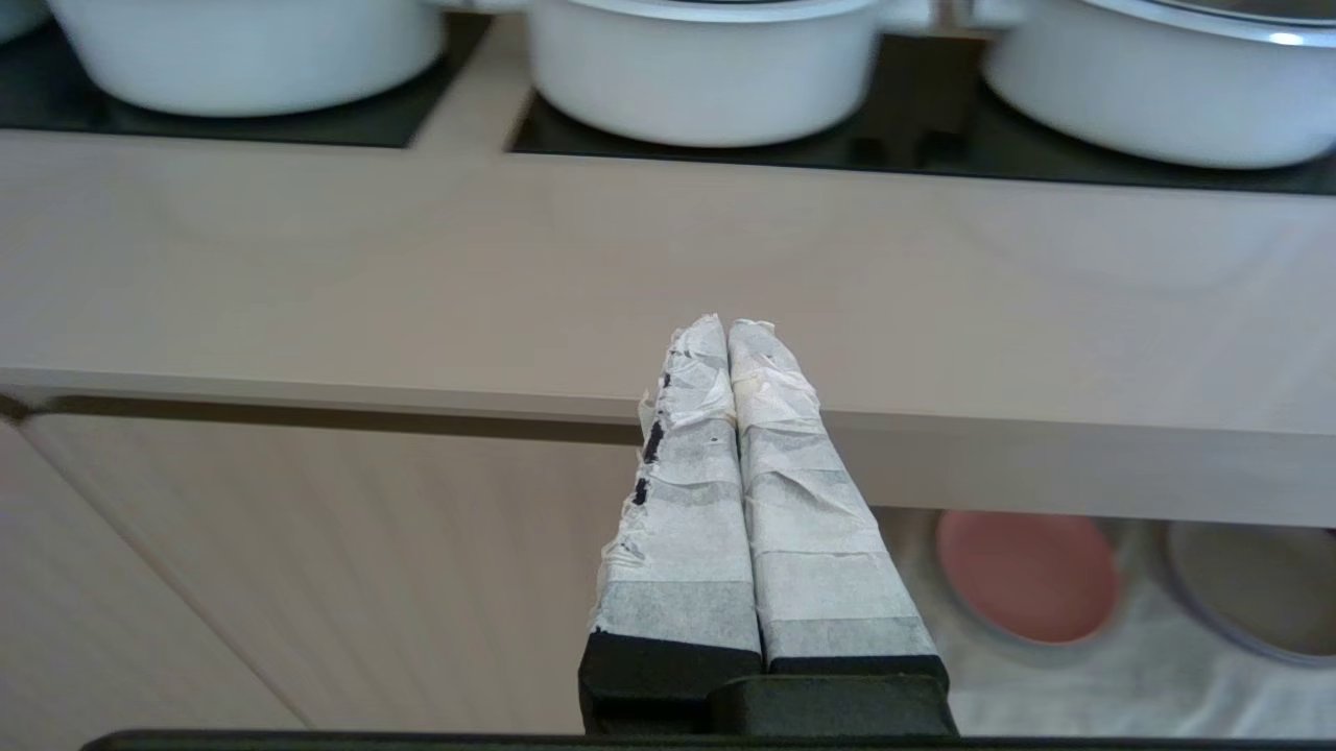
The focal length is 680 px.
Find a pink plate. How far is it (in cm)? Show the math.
Pixel: (1027, 561)
Endpoints: (947, 575), (1118, 582)
Size in pixels = √((1118 - 947)² + (582 - 575)²) = 171 px
Physical size ≈ 19.1 cm
Depth = focal length · physical size / size in pixels = 680 · 19.1 / 171 = 76.0 cm
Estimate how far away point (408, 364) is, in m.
0.38
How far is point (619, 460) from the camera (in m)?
0.39
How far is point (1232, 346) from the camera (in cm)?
42.2
